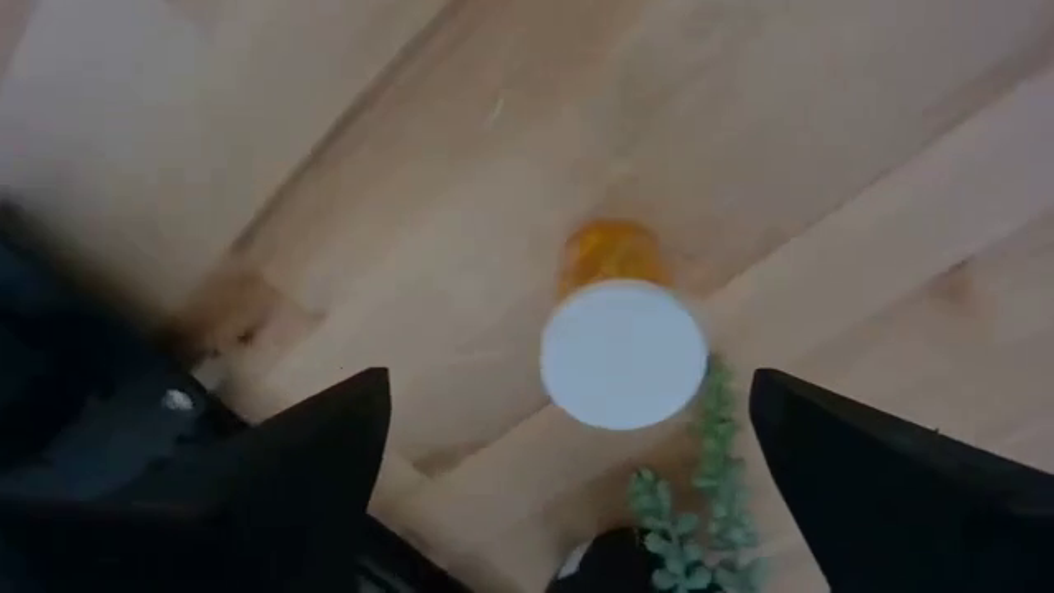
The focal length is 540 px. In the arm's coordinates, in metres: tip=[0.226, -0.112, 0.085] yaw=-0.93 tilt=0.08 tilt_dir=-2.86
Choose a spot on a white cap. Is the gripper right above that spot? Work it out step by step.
White cap: at (623, 343)
Going straight down, the gripper lands at: (572, 313)
Offset right in the picture ≈ 0.014 m
Offset up in the picture ≈ -0.009 m
Picture right, in the arm's axes = (cos(yaw), sin(yaw)) = (cos(-0.93), sin(-0.93)) = (0.598, -0.802)
Picture up, in the arm's axes = (-sin(yaw), cos(yaw)) = (0.802, 0.598)
Move = offset right × picture right + offset up × picture up = 0.014 × (0.598, -0.802) + (-0.009) × (0.802, 0.598) = (0.001, -0.017) m
Goal = tip + move = (0.226, -0.112) + (0.001, -0.017) = (0.227, -0.129) m
Distance to move = √(0.001² + (-0.017)²) = 0.017 m
Lined up (within 0.02 m)? 0.017 < 0.02, so yes
